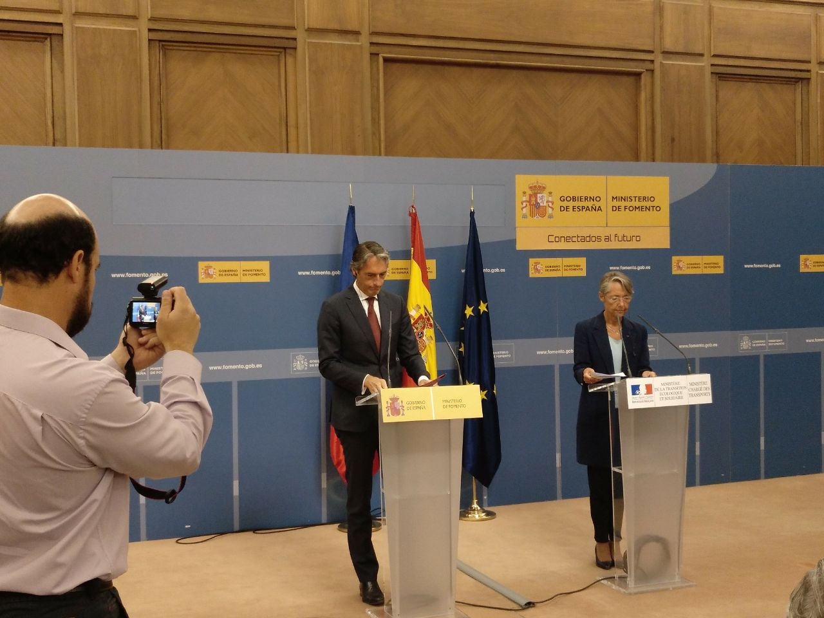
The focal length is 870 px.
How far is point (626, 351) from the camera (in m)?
4.51
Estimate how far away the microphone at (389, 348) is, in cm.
435.2
